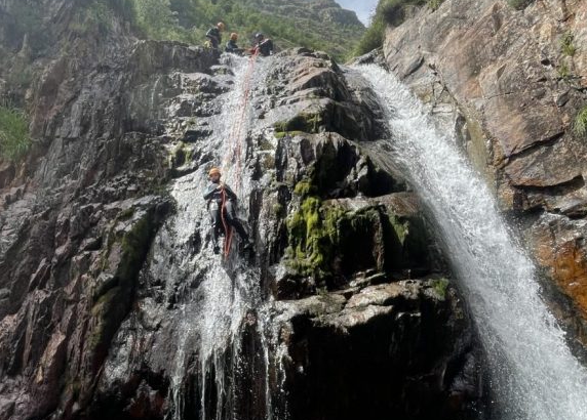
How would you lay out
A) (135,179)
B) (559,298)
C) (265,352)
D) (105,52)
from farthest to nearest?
(105,52)
(135,179)
(559,298)
(265,352)

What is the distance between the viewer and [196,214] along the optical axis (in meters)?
10.2

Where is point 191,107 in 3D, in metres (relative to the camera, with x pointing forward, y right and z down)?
(13.19, -3.02, -3.03)

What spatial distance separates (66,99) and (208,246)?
7391mm

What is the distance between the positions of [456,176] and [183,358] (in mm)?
7847

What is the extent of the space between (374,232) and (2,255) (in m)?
8.19

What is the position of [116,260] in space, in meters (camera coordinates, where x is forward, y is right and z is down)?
(9.34, -3.75, 1.08)

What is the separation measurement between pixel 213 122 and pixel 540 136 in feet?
26.0

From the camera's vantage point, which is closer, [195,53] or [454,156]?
[454,156]

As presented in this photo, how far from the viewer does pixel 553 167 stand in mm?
10327

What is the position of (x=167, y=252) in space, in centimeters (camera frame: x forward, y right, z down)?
(963, -272, 92)

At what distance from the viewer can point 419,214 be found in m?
9.26

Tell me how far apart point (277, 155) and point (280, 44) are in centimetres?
2259

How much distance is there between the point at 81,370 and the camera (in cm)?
825

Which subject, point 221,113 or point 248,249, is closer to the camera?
point 248,249

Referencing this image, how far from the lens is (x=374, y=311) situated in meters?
7.74

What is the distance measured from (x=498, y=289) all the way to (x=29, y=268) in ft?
33.1

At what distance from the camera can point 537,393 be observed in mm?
8429

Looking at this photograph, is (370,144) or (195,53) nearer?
(370,144)

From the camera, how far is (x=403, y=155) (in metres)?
12.4

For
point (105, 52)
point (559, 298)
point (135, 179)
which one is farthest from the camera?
point (105, 52)

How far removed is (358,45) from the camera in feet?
70.8

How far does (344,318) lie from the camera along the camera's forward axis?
773 cm
